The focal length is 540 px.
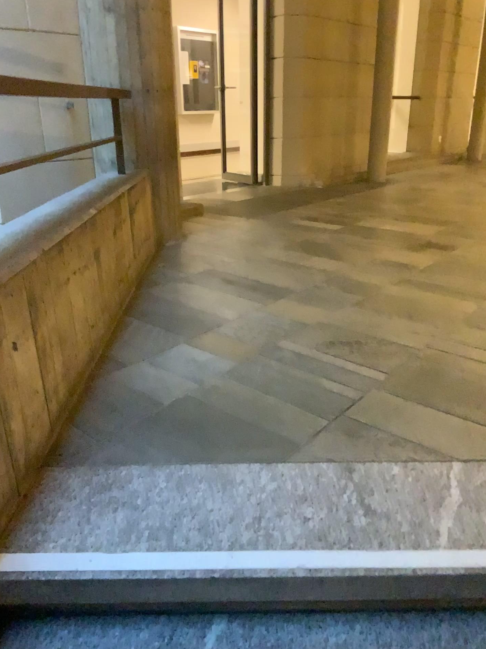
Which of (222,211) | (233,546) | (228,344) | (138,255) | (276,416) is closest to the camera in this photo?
(233,546)

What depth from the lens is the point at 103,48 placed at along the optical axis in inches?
123

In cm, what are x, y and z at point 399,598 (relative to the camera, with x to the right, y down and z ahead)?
(33, 58, 115)

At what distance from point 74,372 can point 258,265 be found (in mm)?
1590

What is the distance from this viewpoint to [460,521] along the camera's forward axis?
1.22 metres

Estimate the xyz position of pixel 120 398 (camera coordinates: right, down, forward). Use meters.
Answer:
(-0.39, 0.24, 1.74)

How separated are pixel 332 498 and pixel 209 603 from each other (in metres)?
0.36

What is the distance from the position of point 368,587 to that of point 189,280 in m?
1.95

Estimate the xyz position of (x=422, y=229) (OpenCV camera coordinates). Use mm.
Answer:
(1333, -704, 4028)

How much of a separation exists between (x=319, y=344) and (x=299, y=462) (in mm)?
744

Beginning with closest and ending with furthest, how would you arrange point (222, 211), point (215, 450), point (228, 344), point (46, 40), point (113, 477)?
point (113, 477) < point (215, 450) < point (228, 344) < point (46, 40) < point (222, 211)

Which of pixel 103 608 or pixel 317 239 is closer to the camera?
pixel 103 608

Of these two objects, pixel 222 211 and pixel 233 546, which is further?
pixel 222 211

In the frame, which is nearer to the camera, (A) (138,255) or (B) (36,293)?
(B) (36,293)

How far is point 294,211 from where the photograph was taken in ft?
15.5

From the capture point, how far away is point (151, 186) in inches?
128

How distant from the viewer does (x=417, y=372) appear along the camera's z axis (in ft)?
6.22

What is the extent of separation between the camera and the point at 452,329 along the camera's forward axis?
88.9 inches

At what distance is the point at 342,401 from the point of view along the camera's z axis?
1.72 m

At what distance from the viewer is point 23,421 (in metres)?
1.32

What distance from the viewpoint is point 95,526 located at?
1.23 meters

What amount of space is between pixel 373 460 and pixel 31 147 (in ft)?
10.4

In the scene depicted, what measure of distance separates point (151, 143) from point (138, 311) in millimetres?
1351
